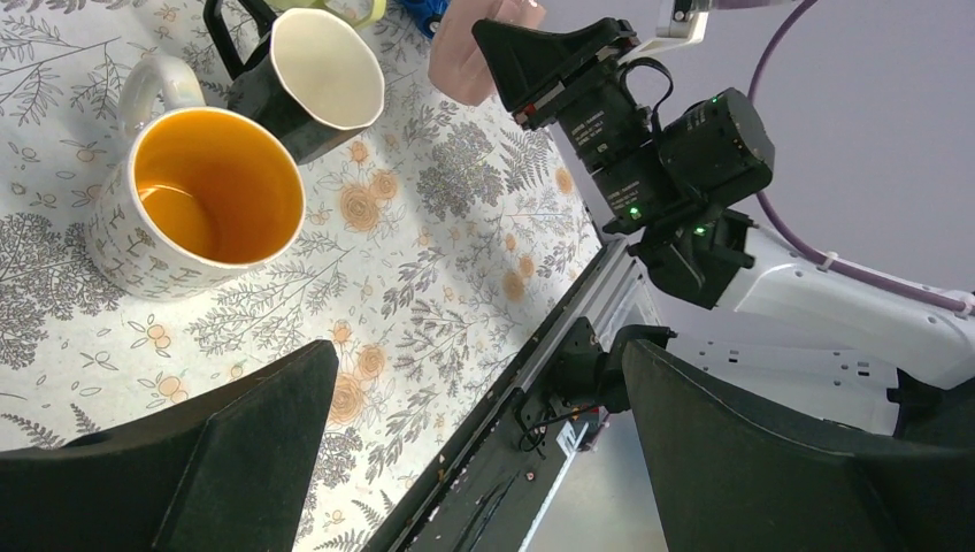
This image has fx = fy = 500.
Q: The black mug at pixel x=309, y=85 stays where it is. Does the pink mug at pixel x=458, y=71 need to be moved left or right to reach it?
A: Left
Q: Does forward motion of 500 mm put the gripper's fingertips on the near side of the point level with the pink mug at pixel x=458, y=71?
A: No
